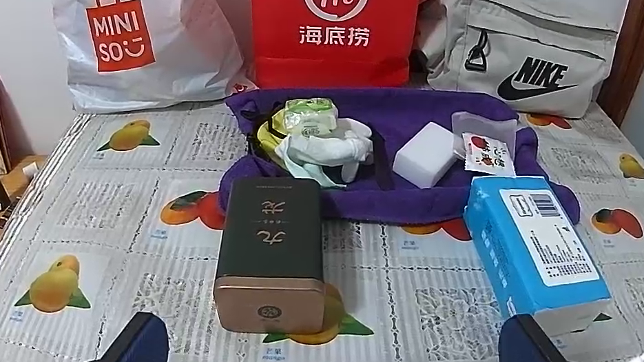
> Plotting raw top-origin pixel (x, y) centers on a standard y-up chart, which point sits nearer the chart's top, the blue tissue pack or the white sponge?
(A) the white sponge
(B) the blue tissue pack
B
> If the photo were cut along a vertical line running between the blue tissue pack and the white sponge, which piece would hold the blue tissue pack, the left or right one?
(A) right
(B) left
A
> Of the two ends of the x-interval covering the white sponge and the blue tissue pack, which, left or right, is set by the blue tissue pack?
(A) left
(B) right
B
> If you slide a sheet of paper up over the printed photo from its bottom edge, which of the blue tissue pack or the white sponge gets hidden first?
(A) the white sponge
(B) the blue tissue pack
B
